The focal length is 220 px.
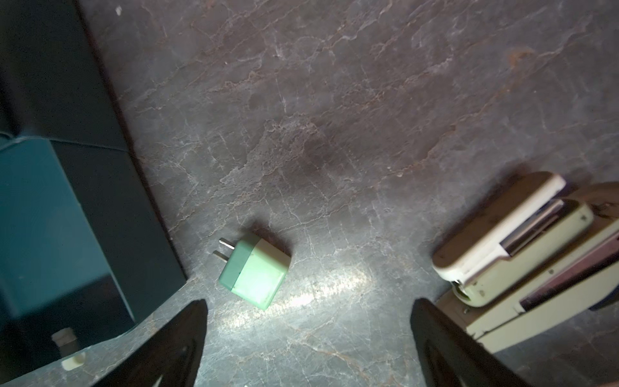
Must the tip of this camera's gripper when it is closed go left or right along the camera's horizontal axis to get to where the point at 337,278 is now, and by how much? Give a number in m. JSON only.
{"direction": "right", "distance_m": 0.027}

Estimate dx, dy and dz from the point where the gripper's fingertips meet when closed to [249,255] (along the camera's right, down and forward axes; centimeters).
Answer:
(-4.5, -0.3, 7.5)

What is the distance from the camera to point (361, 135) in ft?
0.61

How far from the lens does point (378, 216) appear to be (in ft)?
0.61

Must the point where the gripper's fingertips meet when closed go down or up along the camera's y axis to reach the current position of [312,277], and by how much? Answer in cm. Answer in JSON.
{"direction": "down", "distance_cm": 2.2}

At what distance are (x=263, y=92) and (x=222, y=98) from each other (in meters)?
0.04

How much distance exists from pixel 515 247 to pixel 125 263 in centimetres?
28.3

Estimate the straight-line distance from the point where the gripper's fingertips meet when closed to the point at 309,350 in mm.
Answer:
133

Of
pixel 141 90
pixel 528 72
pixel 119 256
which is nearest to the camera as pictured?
pixel 119 256

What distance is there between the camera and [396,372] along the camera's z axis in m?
0.19

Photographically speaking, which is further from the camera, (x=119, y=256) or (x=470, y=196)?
(x=470, y=196)

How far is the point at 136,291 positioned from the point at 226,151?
119 millimetres

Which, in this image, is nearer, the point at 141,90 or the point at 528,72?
the point at 528,72

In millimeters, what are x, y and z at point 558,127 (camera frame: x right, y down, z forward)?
(203, -47, 174)

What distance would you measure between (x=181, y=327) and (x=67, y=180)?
135mm

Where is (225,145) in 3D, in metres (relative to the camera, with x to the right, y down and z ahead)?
(-0.072, -0.038, 0.196)

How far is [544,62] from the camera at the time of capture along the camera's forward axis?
0.565 ft

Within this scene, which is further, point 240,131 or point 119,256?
point 240,131

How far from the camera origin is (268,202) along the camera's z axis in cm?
19.5

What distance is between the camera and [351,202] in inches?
7.44

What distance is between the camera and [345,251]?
0.626ft

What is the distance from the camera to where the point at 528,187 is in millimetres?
160

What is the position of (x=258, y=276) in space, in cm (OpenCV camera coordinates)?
(-3.7, 6.3, 17.0)

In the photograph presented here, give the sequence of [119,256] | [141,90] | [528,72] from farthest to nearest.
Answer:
[141,90] > [528,72] > [119,256]

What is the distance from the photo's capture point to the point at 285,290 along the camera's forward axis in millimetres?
197

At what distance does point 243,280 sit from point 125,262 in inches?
3.31

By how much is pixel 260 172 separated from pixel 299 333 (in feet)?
0.46
